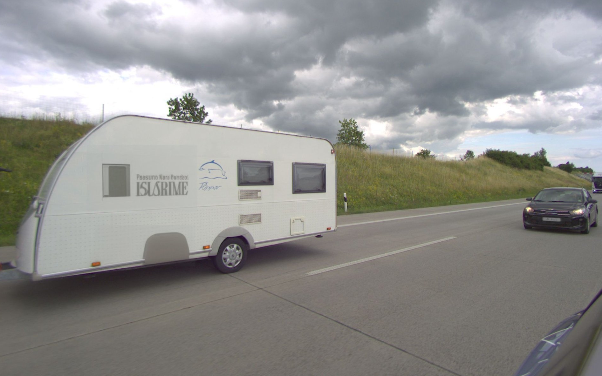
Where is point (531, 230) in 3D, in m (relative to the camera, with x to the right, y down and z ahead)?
(7.57, 1.33, 10.45)

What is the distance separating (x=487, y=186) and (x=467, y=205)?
2473 cm

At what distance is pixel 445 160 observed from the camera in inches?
2057

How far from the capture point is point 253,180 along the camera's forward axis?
224 inches

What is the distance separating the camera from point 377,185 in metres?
28.0

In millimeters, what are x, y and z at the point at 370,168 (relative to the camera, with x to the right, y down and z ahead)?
(7154, -1903, 32417)

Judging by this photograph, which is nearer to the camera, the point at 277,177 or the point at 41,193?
the point at 41,193

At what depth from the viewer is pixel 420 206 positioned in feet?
70.4

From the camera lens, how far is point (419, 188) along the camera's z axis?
1227 inches

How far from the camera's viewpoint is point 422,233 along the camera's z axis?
9.67 m

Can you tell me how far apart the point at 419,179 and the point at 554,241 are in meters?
26.6

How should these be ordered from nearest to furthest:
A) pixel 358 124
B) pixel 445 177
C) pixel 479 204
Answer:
1. pixel 479 204
2. pixel 445 177
3. pixel 358 124

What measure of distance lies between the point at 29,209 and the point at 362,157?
3239 centimetres

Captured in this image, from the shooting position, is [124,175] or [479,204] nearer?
[124,175]

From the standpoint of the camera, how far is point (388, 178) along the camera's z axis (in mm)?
31395

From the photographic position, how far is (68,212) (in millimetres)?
3920

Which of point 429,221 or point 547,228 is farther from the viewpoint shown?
point 429,221

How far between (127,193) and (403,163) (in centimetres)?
3922

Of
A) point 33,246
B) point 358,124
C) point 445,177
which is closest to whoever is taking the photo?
point 33,246

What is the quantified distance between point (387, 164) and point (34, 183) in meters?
34.6

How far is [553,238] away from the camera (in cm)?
890

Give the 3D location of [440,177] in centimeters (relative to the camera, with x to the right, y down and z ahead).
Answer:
(1704, -119, 3882)

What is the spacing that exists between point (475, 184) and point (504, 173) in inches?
1125
